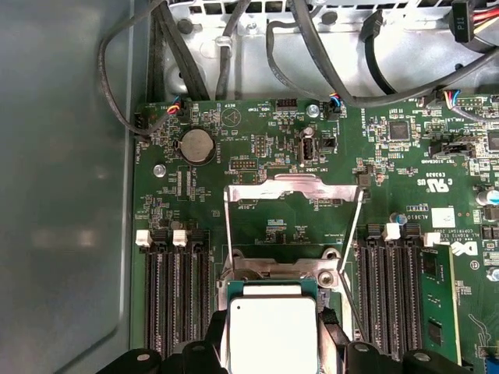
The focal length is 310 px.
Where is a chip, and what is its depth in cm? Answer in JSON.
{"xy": [399, 128], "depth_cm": 18.6}
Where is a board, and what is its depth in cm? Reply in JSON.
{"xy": [388, 149], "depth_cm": 18.5}
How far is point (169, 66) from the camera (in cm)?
21.3
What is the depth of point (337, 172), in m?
0.18
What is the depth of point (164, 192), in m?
0.19
